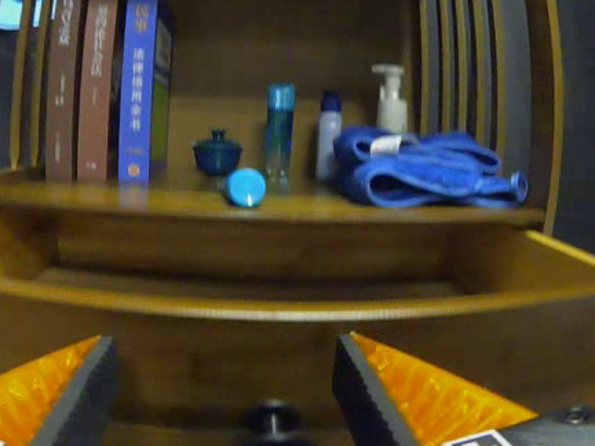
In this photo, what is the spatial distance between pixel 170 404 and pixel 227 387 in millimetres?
28

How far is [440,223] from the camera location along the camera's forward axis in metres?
0.367

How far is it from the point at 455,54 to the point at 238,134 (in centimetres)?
34.4

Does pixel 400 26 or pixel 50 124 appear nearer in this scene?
pixel 50 124

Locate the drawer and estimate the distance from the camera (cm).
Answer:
[237,326], 17.3 cm

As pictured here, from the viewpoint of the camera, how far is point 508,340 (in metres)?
0.193

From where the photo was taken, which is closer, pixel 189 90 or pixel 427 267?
pixel 427 267

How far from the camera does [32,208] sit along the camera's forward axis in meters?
0.320

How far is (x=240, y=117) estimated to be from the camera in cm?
65.5

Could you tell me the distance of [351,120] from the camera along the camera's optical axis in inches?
26.54

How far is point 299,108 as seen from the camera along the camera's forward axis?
0.661 m

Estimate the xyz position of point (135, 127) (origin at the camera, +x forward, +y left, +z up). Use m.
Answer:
(0.491, 0.188, 0.126)

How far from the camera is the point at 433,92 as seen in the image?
0.648 metres

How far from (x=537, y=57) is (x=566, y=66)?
2.116 ft

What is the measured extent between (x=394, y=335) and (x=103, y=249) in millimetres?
354

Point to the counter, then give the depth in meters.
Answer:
(112,200), 0.366 meters

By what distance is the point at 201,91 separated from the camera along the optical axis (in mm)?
639

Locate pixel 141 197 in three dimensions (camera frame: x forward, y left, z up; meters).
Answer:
(0.393, 0.142, 0.025)

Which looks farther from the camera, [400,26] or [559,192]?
[559,192]
